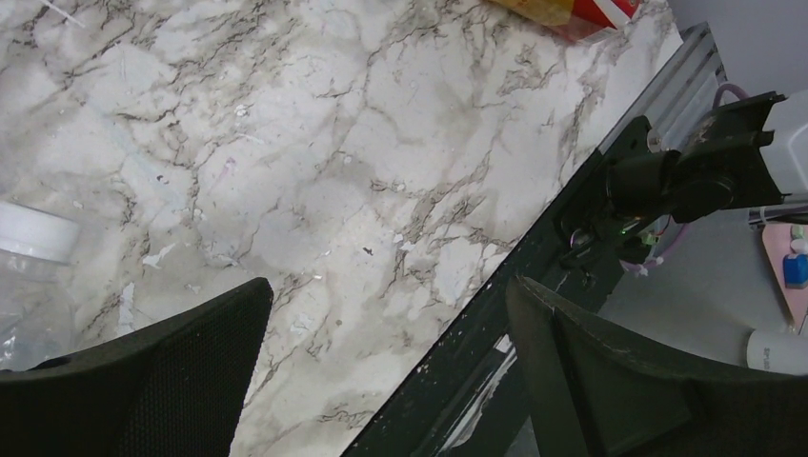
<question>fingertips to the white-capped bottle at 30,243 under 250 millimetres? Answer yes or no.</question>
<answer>yes</answer>
